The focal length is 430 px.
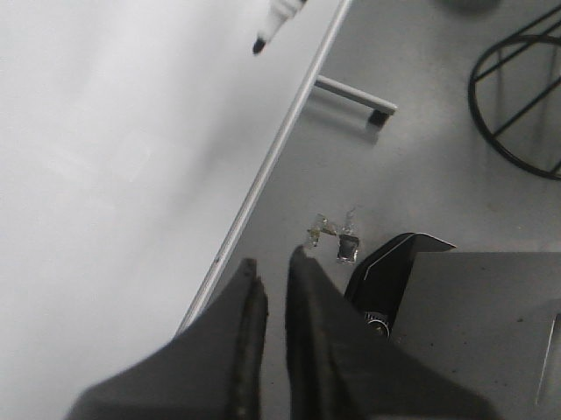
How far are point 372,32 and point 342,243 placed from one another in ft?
2.775

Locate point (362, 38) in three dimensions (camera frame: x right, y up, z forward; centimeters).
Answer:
(30.5, 57.4, 162.2)

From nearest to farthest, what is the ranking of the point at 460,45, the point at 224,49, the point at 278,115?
the point at 224,49, the point at 278,115, the point at 460,45

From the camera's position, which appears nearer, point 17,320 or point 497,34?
point 17,320

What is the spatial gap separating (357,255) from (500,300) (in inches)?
26.55

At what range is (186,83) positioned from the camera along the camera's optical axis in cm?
35.4

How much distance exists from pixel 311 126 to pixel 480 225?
2.078ft

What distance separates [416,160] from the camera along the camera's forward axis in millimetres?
1449

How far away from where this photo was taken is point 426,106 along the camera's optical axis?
1.540 meters

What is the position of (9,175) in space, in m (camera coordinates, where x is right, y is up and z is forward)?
(-0.166, 0.009, 0.264)

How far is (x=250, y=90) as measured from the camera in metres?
0.412

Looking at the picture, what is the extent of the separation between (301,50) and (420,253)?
718 mm

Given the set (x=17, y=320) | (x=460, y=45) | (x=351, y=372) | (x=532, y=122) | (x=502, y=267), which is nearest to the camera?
(x=351, y=372)

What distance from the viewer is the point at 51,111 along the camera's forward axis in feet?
0.908

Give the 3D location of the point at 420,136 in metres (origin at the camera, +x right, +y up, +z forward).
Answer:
(0.480, 0.189, 1.488)

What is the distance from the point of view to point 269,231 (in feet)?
4.289

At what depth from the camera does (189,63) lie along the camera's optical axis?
35.3 centimetres

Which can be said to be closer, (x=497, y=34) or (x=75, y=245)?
(x=75, y=245)

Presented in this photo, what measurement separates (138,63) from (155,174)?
0.280 feet

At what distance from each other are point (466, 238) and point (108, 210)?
127.2 cm

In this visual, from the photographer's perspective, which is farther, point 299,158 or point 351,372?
point 299,158

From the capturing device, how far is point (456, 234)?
4.472 ft

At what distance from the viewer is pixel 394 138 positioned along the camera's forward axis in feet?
4.824
